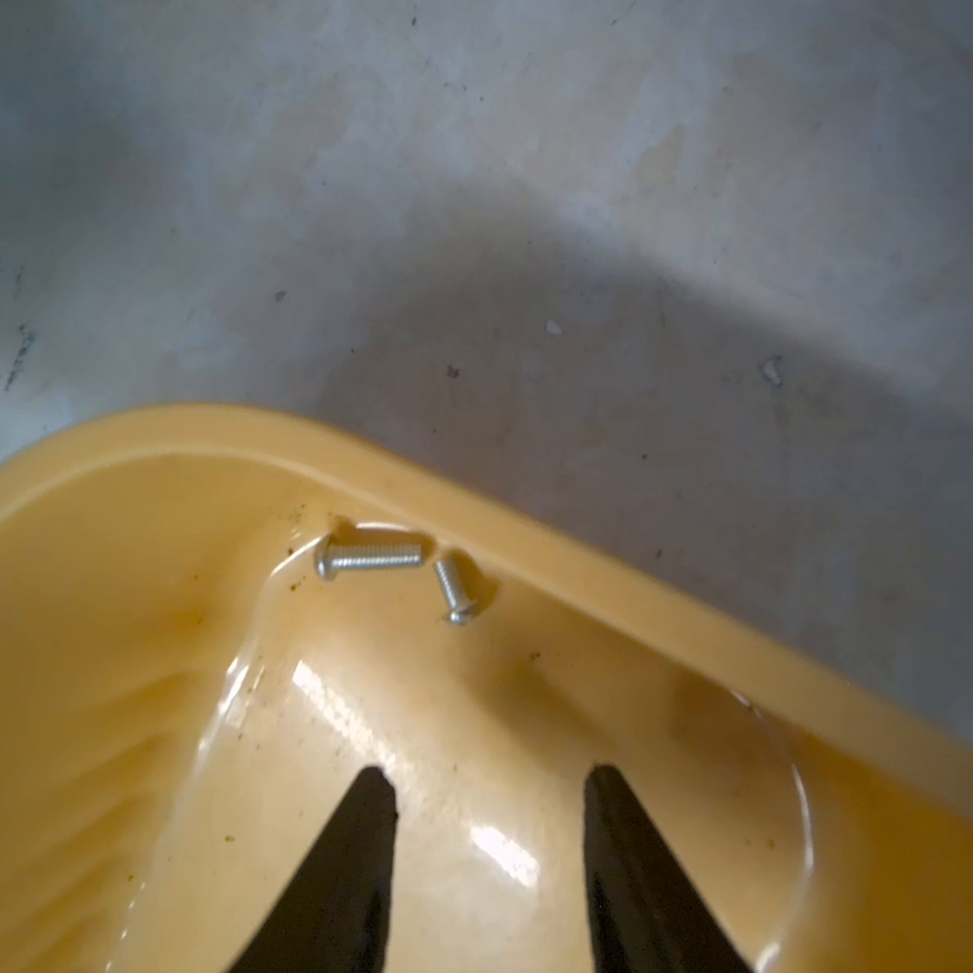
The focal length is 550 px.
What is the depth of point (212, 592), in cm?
12.1
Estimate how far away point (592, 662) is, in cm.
11.9
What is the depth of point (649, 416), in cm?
11.7
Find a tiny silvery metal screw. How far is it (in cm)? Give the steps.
Pixel: (407, 553)
Edge pixels: (314, 558), (423, 558)
Span in pixels = 423 - 314 = 109 px
Real span ≈ 2.5 cm
Distance from the camera = focal length * real span / span in pixels = 550 * 2.5 / 109 = 12.6 cm
